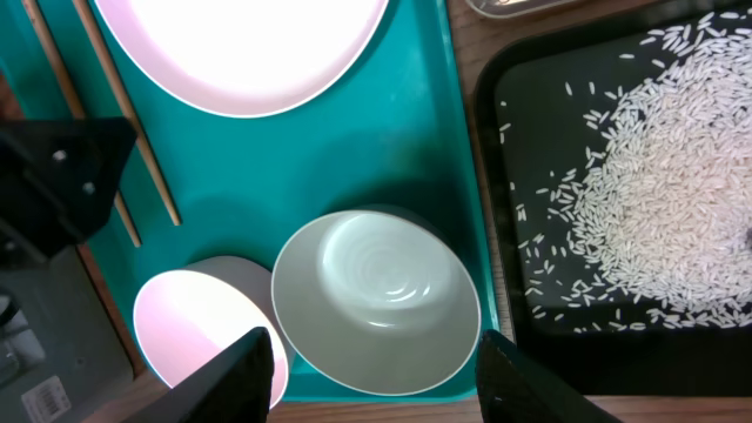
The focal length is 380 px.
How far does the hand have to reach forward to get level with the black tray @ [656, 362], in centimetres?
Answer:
approximately 9.7 cm
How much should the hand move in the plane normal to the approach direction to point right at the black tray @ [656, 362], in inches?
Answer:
6.7 in to the right, 4.2 in down
